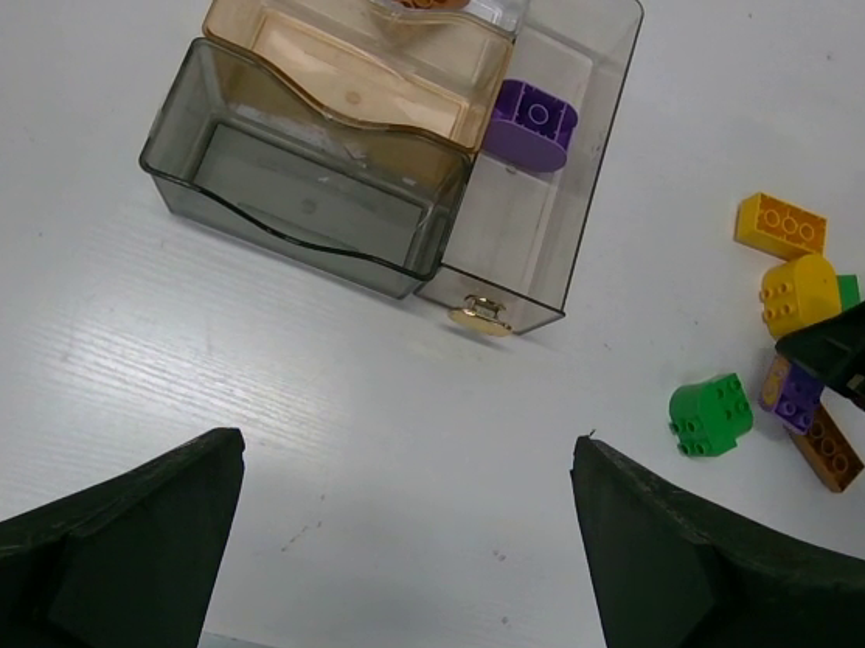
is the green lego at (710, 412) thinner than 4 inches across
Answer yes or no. Yes
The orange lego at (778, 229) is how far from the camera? 17.8 inches
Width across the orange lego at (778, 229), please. 1.5 inches
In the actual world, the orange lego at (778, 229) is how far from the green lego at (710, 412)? 6.3 inches
